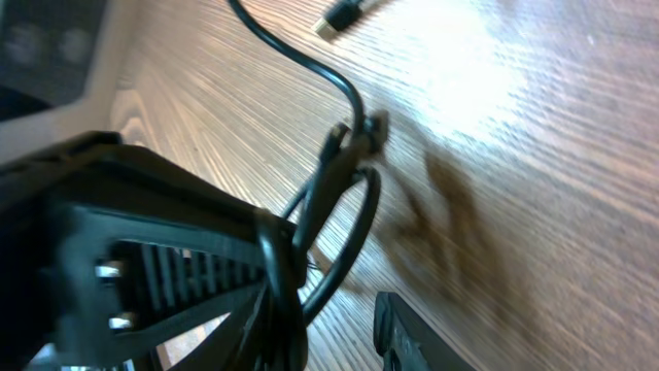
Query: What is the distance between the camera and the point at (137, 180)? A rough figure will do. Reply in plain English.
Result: Somewhere near 11 cm.
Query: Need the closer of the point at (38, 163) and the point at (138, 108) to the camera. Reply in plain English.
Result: I'd say the point at (38, 163).
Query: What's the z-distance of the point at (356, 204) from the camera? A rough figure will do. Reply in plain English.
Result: Its depth is about 19 cm.
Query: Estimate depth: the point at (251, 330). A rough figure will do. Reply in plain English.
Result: The point at (251, 330) sits about 7 cm away.
